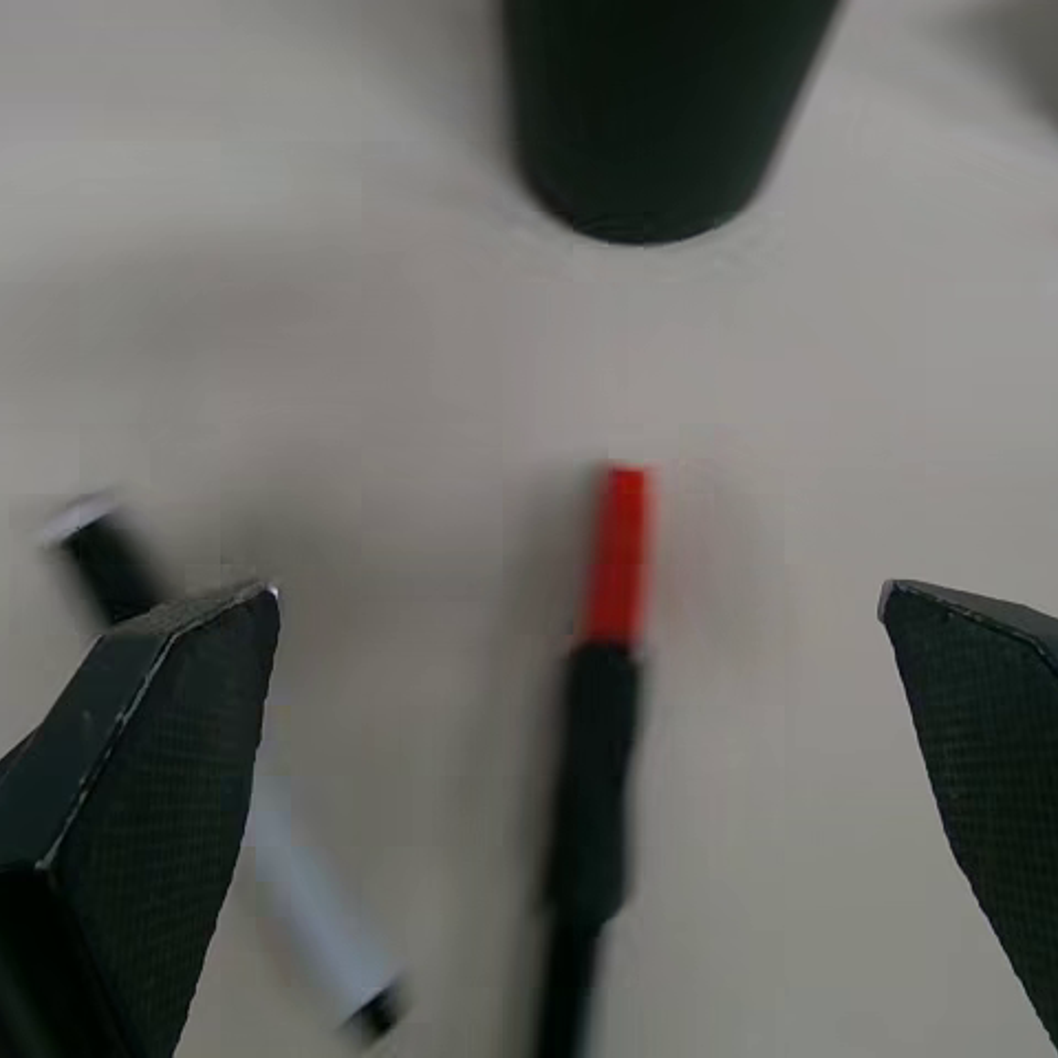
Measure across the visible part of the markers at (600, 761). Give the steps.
True size ≈ 1.3 cm
Opposite edges: (558, 759), (633, 764)
Size in pixels = √((633 - 558)² + (764 - 759)²) = 75 px
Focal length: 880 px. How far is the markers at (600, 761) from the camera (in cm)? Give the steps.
Depth = focal length × true size / size in pixels = 880 × 1.3 / 75 = 15.3 cm
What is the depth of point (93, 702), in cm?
6.8
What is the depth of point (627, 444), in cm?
17.3
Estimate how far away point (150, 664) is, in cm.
7.1
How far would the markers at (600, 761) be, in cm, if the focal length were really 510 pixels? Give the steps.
Depth = focal length × true size / size in pixels = 510 × 1.3 / 75 = 8.8 cm
